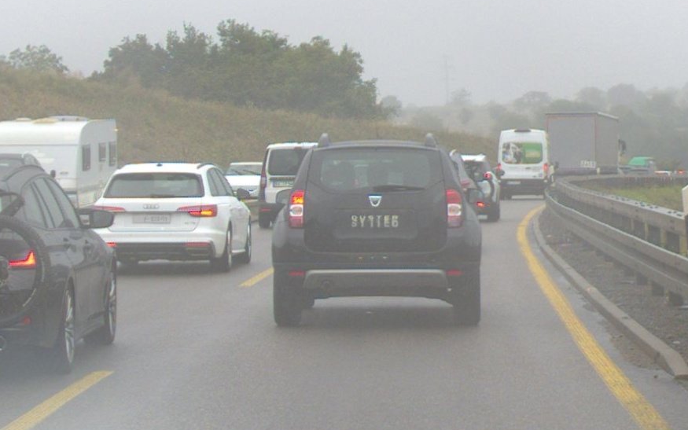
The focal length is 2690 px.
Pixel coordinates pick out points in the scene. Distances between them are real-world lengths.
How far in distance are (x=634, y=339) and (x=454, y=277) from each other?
64.8 inches

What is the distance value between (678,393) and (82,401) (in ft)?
13.2

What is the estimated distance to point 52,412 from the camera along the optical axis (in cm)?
1645

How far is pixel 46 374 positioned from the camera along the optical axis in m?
16.5

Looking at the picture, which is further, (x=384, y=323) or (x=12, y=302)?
(x=384, y=323)

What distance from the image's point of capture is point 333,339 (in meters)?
22.2

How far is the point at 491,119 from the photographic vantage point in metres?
22.3

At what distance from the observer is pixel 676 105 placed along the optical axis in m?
20.1

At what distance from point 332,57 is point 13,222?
6.23 meters

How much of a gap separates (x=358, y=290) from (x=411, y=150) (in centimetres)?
124

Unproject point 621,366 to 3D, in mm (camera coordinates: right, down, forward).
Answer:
(2008, 1089, 19452)

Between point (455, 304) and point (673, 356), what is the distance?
3387 mm

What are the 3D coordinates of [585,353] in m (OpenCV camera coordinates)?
(1.82, 1.04, 20.27)

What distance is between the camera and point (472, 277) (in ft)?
72.8

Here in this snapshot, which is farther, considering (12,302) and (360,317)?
(360,317)

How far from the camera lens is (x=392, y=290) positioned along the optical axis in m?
22.5

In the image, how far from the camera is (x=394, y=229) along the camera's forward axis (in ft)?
73.0

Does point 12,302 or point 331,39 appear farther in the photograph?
point 331,39

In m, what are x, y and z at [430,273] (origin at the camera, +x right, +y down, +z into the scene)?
(0.72, 0.48, 22.39)

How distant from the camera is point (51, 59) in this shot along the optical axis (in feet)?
54.4

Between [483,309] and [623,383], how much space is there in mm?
4432
